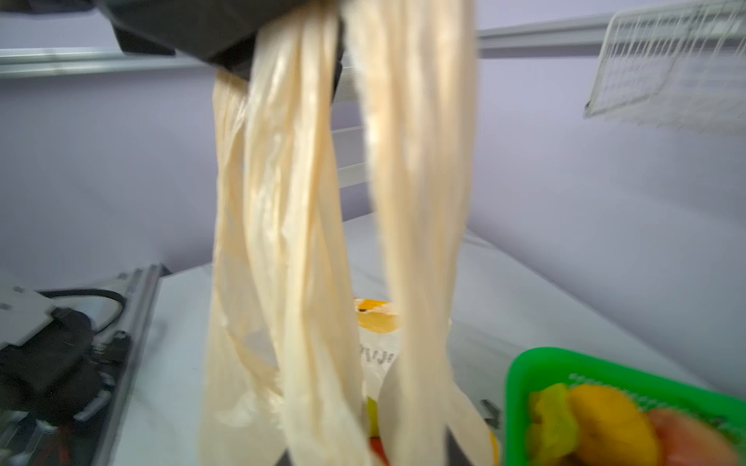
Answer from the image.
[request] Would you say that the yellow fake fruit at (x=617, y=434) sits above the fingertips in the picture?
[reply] No.
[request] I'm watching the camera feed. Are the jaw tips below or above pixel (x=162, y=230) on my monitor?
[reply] The jaw tips appear below pixel (x=162, y=230) in the frame.
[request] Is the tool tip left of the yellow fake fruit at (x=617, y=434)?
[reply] yes
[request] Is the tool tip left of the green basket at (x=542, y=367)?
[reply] yes
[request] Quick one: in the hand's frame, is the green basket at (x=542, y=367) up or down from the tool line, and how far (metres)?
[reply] Shift 0.169 metres down.
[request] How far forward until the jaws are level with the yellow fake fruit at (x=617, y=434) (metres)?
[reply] I'd say 0.054 metres.
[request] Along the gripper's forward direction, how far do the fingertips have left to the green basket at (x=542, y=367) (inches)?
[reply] 4.9 inches along the approach axis.
